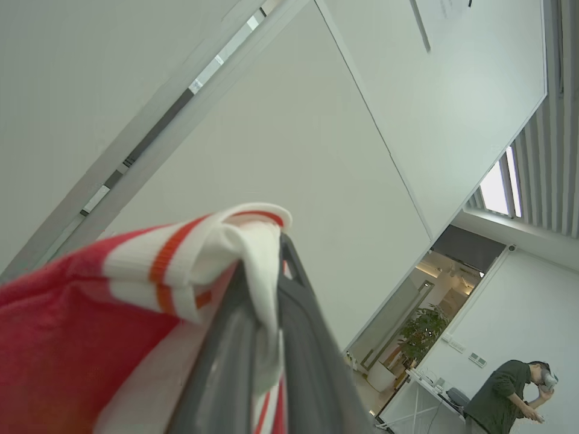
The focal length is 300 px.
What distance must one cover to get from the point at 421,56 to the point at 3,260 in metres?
1.06

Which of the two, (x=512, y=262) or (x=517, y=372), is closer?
(x=517, y=372)

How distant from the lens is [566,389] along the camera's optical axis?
2416 mm

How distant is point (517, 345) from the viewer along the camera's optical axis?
278.7 cm

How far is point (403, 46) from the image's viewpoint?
2.583 ft

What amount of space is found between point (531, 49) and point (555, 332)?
2599mm

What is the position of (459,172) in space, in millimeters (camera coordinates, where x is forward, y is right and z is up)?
(1181, 645, 168)

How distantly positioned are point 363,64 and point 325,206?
0.36 meters

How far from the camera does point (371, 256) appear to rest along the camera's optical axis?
1.01 metres

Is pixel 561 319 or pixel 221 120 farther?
pixel 561 319

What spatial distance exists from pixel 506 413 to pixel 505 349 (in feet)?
2.81

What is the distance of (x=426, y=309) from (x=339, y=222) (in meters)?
3.59

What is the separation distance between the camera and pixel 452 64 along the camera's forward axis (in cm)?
93.1

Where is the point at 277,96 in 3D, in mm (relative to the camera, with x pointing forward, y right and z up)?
(617, -26, 252)

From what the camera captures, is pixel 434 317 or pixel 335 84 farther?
pixel 434 317

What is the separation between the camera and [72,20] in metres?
0.38

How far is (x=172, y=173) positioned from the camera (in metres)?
0.54

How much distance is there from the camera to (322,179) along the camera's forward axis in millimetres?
769

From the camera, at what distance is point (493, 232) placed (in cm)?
332.7

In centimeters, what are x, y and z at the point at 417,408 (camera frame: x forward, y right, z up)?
(285.5, 119.4, -180.4)

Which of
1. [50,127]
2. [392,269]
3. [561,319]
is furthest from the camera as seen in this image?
[561,319]

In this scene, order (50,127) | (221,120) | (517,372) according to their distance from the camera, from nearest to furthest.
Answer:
(50,127)
(221,120)
(517,372)

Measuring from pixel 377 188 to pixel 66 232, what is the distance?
79.1cm
